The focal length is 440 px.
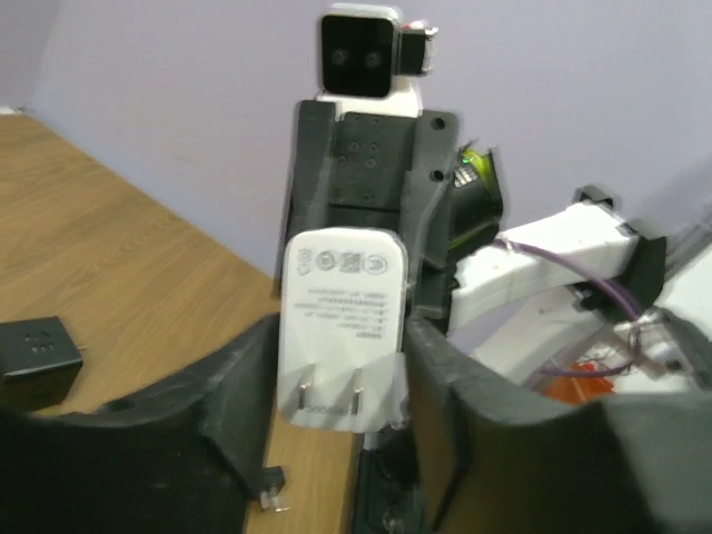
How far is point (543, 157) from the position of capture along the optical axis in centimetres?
66.7

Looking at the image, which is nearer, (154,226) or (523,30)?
(523,30)

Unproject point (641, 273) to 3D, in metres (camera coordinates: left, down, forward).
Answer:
(-0.259, 0.000, 0.395)

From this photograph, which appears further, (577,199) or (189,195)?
(189,195)

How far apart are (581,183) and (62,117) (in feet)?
2.868

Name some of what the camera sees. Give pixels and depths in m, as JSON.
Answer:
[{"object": "prongs", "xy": [303, 396], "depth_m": 0.127}, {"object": "small black block", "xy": [39, 350], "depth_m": 0.358}]

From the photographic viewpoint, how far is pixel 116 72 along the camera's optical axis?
71.0 centimetres

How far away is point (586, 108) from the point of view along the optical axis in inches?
24.95

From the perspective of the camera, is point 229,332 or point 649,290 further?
point 229,332

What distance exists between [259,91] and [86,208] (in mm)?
319

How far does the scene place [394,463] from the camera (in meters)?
0.555

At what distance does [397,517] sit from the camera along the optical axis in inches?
20.29

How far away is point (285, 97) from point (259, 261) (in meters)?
0.295

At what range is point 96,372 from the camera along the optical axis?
441 millimetres

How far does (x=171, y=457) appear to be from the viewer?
64 millimetres

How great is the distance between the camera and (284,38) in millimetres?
671

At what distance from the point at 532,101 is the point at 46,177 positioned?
2.353ft

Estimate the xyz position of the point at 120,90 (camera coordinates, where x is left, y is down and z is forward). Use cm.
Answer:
(39.9, -30.5, 72.1)
